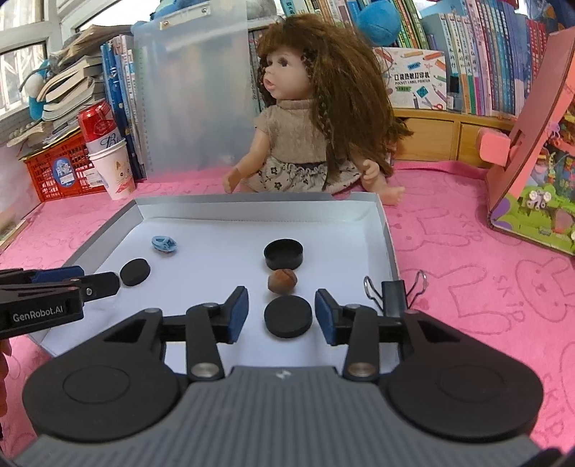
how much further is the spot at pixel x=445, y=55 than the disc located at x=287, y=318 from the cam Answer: 12 cm.
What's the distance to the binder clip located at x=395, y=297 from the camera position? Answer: It's about 15 cm away.
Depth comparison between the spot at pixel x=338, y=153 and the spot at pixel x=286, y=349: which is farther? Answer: It's the spot at pixel x=338, y=153.
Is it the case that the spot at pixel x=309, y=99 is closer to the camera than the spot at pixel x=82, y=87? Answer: Yes.
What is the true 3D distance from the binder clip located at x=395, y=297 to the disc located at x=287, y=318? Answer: Around 7 cm, point to point.
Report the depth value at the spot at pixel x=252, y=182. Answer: 33 cm, roughly.
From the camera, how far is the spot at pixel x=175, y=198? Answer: Estimated at 31 cm.
